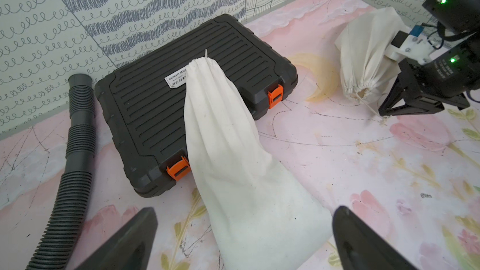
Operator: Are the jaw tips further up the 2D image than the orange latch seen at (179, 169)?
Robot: No.
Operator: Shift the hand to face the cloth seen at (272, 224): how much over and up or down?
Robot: The move is 0.035 metres right and 0.146 metres down.
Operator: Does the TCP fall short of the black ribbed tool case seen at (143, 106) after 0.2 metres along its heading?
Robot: yes
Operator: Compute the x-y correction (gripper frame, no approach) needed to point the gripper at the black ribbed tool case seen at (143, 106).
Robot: The alignment correction needed for the black ribbed tool case seen at (143, 106) in the gripper frame is 0.195 metres left and 0.080 metres down.
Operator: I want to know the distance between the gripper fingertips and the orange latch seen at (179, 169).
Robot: About 0.266 metres straight-line.
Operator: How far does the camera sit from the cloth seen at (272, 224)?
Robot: Estimated at 0.245 metres.
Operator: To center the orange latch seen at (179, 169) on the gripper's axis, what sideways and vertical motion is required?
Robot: Aligning the claw with the orange latch seen at (179, 169) in the gripper's frame takes 0.110 metres left and 0.149 metres down.
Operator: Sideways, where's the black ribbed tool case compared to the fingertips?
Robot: My estimate is 0.195 metres left.
